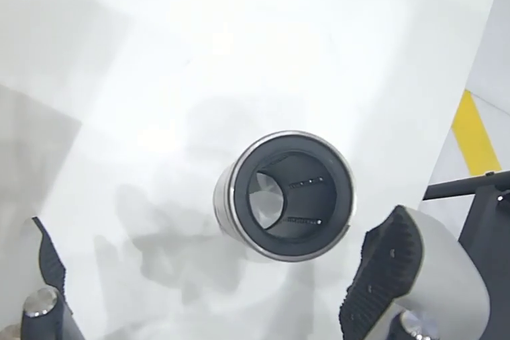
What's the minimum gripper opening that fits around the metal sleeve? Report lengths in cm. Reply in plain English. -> Around 5.1 cm, I'd say.
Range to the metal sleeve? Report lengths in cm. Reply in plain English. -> The depth is 17.9 cm.
